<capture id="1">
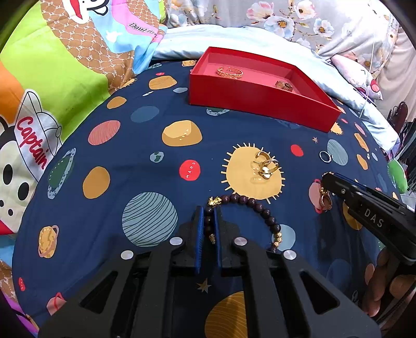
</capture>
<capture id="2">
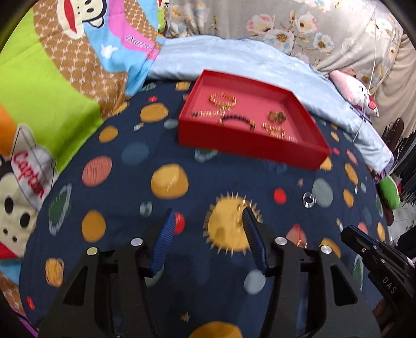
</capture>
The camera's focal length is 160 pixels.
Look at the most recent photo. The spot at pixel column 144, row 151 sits 22 cm from the camera.
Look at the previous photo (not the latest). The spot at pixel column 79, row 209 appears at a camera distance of 11 cm.
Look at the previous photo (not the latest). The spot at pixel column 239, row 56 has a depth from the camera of 33 cm.
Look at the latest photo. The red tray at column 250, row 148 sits 22 cm from the camera.
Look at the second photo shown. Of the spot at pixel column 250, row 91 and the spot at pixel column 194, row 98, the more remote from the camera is the spot at pixel column 250, row 91.
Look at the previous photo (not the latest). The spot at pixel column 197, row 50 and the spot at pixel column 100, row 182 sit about 39 cm from each other.
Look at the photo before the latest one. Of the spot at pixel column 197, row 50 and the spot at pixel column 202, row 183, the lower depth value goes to the spot at pixel column 202, row 183.
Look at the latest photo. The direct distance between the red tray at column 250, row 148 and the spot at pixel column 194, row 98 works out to 15 cm.
